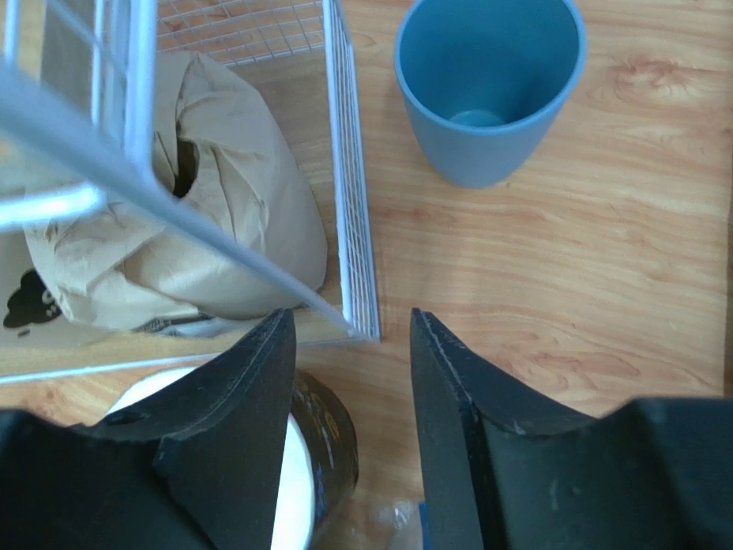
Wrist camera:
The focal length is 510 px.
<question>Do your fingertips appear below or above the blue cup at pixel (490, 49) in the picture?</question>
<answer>Below.</answer>
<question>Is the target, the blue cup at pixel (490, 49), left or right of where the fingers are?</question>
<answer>Right.</answer>
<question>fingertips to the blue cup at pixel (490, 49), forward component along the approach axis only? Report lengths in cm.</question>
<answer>About 16.8 cm.</answer>
